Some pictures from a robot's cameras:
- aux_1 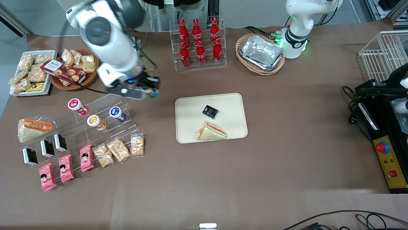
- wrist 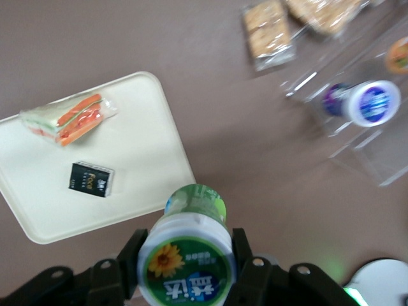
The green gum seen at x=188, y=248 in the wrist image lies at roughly 122mm from the camera.
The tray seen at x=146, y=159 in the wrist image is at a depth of 489mm.
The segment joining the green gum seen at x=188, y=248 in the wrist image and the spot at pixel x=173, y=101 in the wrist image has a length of 375mm.
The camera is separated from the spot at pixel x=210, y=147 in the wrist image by 486mm.
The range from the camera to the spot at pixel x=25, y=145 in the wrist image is 481mm.
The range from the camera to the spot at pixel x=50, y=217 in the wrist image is 523mm.
